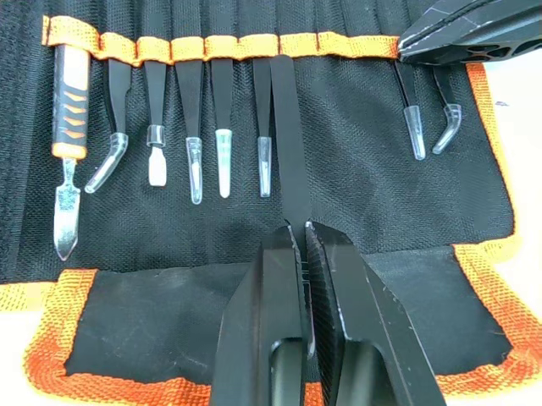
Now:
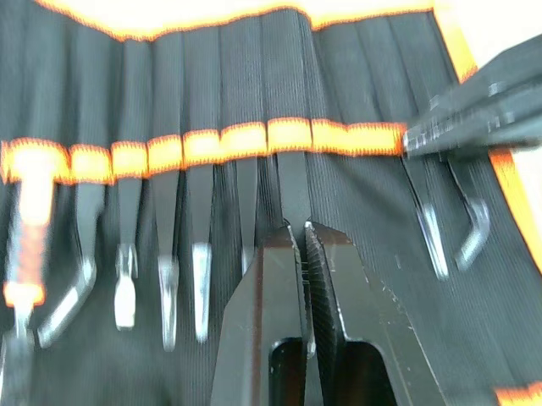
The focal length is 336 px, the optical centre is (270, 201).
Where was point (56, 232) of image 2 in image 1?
[92, 103]
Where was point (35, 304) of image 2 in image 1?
[77, 159]
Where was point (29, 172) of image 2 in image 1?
[68, 48]
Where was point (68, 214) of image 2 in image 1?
[99, 86]
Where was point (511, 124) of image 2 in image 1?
[489, 33]
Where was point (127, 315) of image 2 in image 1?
[160, 179]
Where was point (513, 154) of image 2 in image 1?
[485, 65]
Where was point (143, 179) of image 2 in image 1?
[167, 65]
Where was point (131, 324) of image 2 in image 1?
[163, 184]
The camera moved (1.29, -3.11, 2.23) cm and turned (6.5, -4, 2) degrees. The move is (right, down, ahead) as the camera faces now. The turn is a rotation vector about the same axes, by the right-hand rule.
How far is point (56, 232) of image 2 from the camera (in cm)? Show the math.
Same point in image 1: (92, 103)
Lens distortion: small
Corrected for the turn = (92, 103) rotated by (-6.5, 4, -2) degrees = (122, 151)
Shift in y = 151 - 232 = -81 px
Pixels from centre = 151 - 201 = -50 px
Depth = (focal length * move down - pixels from centre * move ahead) / shift = (336 * (-3.11) - (-50) * 2.23) / (-81) = (-1044.96 - (-111.5)) / (-81) = -933.46 / (-81) = 11.5 cm
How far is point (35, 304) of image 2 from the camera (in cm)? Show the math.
Same point in image 1: (77, 159)
Lens distortion: small
Corrected for the turn = (77, 159) rotated by (-6.5, 4, -2) degrees = (108, 204)
Shift in y = 204 - 304 = -100 px
Pixels from centre = 204 - 201 = 3 px
Depth = (focal length * move down - pixels from centre * move ahead) / shift = (336 * (-3.11) - 3 * 2.23) / (-100) = (-1044.96 - 6.69) / (-100) = -1051.65 / (-100) = 10.5 cm
